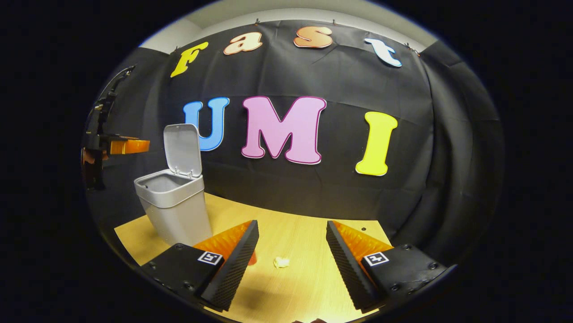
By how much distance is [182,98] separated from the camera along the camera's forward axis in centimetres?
55.8

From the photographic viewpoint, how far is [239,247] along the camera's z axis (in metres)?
0.089

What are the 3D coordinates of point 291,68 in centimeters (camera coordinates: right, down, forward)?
(0.8, -46.5, 46.9)

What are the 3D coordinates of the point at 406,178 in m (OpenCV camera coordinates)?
(0.552, 0.066, 0.503)

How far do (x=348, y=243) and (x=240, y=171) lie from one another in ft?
2.134

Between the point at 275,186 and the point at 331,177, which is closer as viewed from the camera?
the point at 331,177

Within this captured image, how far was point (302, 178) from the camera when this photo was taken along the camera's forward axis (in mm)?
617

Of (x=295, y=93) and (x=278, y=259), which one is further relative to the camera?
(x=295, y=93)

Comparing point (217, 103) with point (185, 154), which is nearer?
point (185, 154)

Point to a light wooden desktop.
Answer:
(295,287)

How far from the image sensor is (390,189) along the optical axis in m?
0.538

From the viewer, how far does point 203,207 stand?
1.288ft

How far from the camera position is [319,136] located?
53.6 centimetres

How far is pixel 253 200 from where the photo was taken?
72.7 centimetres

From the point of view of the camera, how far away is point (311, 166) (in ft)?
1.923

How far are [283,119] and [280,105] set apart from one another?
0.068 meters

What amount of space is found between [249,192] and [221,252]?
660 mm

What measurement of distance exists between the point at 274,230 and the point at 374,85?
828 millimetres
